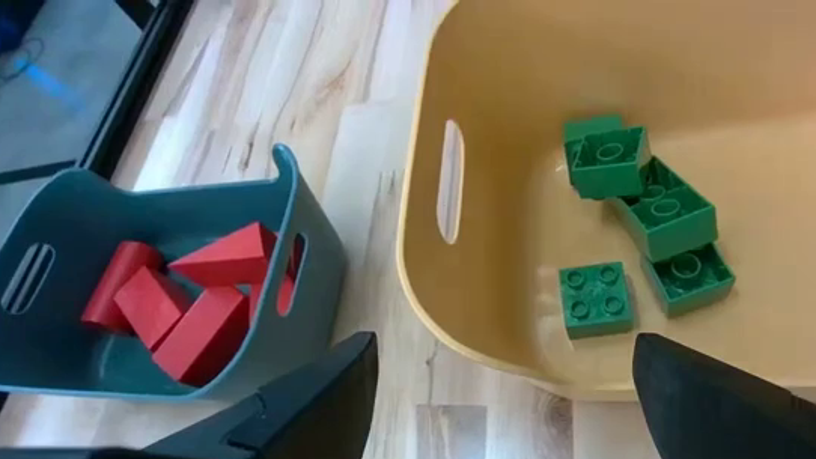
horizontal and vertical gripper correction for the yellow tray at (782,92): Right: 16.0 centimeters, up: 5.9 centimeters.
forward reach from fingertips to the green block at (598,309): 12.5 centimeters.
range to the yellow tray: 25.9 centimeters.
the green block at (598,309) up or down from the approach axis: Down.
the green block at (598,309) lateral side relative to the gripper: Right.
